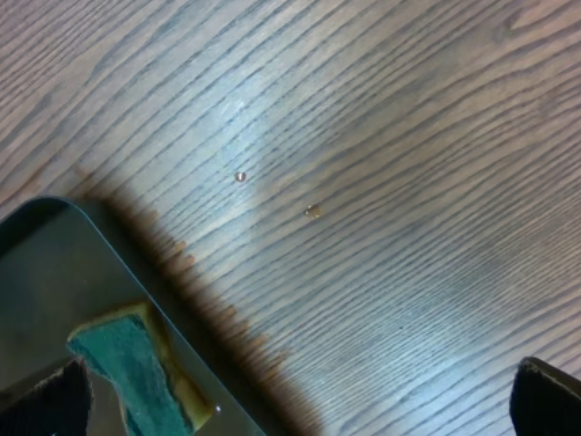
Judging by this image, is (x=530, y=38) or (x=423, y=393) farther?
(x=423, y=393)

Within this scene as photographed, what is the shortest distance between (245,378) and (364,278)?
106 mm

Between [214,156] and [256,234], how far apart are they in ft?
0.18

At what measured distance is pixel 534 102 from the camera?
25.3 cm

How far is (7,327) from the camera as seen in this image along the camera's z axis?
0.949 ft

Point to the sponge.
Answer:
[134,370]

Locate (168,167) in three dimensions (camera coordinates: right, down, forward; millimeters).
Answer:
(-74, -31, 269)

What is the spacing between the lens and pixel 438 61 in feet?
0.82

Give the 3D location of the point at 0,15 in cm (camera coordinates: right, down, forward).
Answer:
(-16.6, -11.6, 25.4)

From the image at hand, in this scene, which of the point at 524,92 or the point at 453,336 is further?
the point at 453,336

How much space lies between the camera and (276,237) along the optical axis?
0.903ft

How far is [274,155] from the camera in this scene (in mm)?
265

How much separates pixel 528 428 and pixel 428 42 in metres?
0.22

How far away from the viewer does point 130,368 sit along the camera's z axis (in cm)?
26.2

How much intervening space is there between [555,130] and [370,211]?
119 millimetres

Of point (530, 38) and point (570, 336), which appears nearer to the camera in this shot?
point (530, 38)

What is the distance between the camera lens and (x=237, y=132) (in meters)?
0.26

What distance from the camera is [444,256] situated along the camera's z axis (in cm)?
27.4
